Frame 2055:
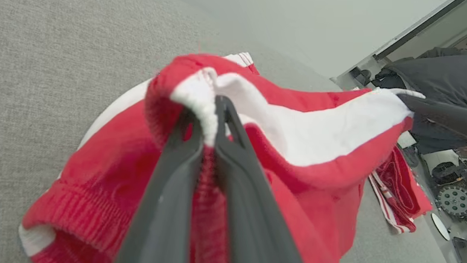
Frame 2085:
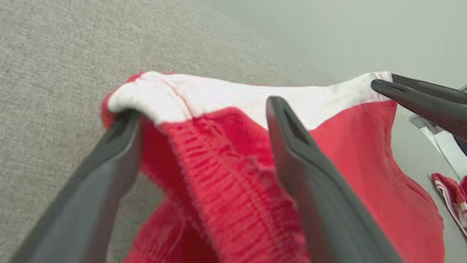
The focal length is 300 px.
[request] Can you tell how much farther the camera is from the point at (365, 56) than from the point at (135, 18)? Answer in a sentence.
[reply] The depth of the point at (365, 56) exceeds that of the point at (135, 18) by 64.8 centimeters.
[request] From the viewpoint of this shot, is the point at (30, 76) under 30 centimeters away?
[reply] Yes.
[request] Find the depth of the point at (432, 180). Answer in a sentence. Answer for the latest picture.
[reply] The picture puts the point at (432, 180) at a depth of 44.8 centimeters.
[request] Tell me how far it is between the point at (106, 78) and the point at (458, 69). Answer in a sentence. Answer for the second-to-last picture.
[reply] A straight line from the point at (106, 78) to the point at (458, 69) would be 201.9 centimeters long.
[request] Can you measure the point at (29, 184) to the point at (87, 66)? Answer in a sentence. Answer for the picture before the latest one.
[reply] The distance separating the point at (29, 184) and the point at (87, 66) is roughly 9.2 centimeters.
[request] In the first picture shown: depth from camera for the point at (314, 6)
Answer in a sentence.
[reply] The point at (314, 6) appears at a camera distance of 85.1 centimeters.
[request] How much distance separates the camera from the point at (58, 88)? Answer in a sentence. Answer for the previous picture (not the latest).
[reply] The picture puts the point at (58, 88) at a depth of 17.1 centimeters.
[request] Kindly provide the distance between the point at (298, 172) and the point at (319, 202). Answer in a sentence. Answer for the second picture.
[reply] The 3D distance between the point at (298, 172) and the point at (319, 202) comes to 1.0 centimeters.
